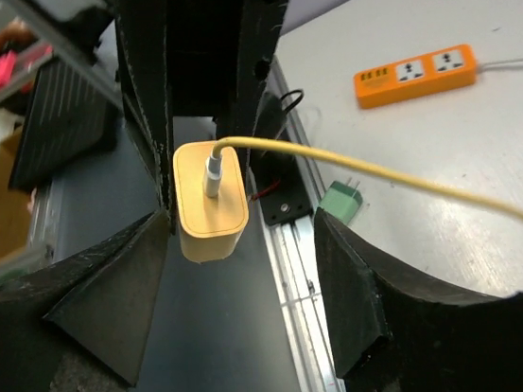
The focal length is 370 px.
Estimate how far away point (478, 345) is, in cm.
4.3
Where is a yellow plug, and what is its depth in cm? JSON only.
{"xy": [212, 221], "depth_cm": 14.9}
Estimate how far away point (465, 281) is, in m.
0.40
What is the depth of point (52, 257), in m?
0.69
